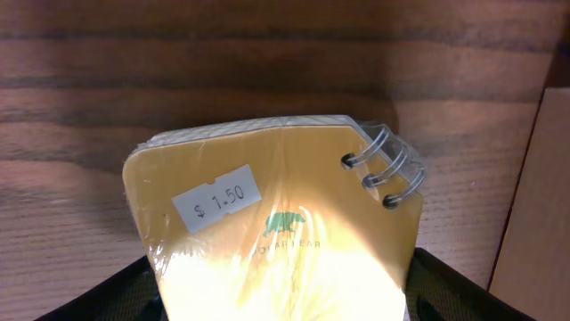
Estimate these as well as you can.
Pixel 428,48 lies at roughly 83 mm from the camera.
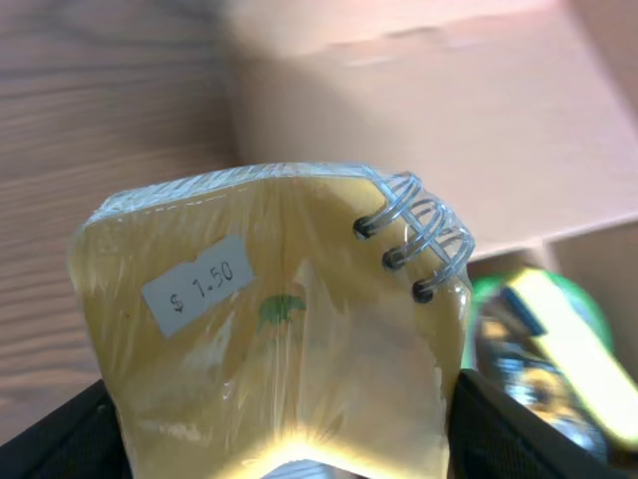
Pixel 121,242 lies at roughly 70 mm from the camera.
